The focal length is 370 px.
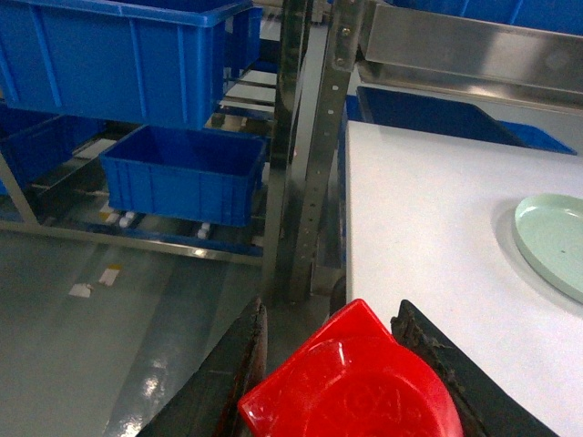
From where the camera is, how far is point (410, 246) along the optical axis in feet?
1.360

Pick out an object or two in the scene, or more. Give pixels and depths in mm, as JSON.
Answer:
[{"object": "red block", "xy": [351, 387], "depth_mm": 62}, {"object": "table", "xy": [428, 228], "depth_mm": 441}]

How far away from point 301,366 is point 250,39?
3.455 ft

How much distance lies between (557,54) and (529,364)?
43.0cm

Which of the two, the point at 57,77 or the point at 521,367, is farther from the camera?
the point at 57,77

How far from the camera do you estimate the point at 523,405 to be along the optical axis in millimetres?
289

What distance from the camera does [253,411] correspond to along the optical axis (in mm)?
71

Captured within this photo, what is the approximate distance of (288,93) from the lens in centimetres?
69.2

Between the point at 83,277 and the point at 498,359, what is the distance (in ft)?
4.163

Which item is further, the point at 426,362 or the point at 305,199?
the point at 305,199

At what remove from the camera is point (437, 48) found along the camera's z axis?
1.660 ft

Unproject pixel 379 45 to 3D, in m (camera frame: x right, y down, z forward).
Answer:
(0.114, -0.256, 0.511)

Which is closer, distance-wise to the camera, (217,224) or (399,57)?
(399,57)

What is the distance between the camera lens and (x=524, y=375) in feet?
1.012

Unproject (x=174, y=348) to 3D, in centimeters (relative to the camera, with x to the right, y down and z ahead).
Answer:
(-36.1, 35.7, 106.5)

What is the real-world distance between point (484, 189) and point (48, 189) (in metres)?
1.107

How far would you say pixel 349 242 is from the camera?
407 mm

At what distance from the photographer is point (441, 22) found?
48.4 centimetres
